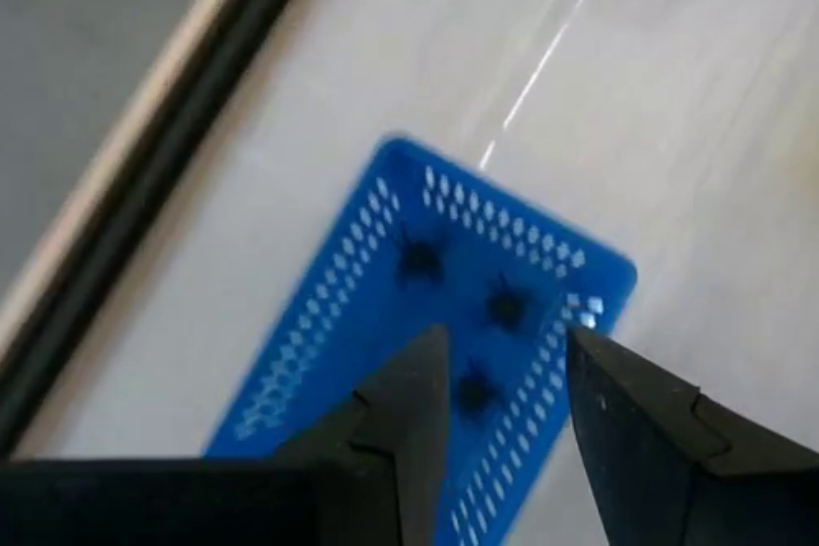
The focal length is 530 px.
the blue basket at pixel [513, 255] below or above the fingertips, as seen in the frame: above
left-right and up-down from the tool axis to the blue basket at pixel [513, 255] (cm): 1.4 to the right / 3.1 down
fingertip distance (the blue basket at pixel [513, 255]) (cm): 14.4
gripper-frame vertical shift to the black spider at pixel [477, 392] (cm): 9.1 down
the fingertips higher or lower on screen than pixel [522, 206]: lower
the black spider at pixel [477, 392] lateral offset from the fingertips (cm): 0.3 to the left
